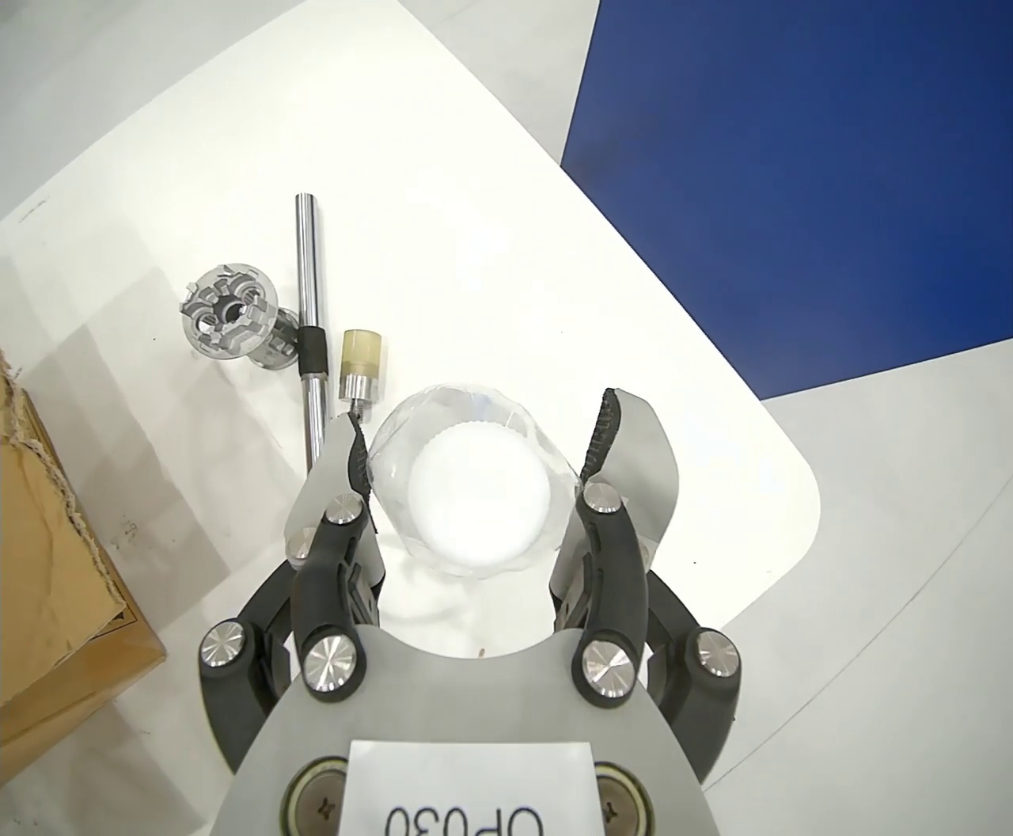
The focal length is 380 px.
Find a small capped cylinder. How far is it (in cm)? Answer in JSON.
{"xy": [362, 367], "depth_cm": 24.1}
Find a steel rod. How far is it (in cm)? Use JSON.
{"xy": [310, 317], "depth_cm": 25.8}
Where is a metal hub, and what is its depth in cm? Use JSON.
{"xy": [233, 317], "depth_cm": 22.0}
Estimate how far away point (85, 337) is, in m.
0.274
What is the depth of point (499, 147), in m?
0.283
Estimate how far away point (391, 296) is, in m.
0.269
